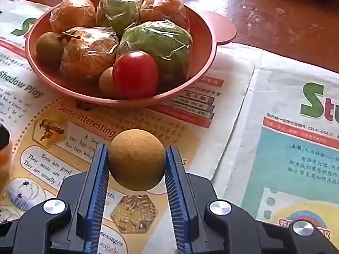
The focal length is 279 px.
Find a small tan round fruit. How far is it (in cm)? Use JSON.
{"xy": [137, 158], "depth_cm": 11.0}
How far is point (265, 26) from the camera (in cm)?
25.3
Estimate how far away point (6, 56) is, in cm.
24.5
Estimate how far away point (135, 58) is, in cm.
16.5
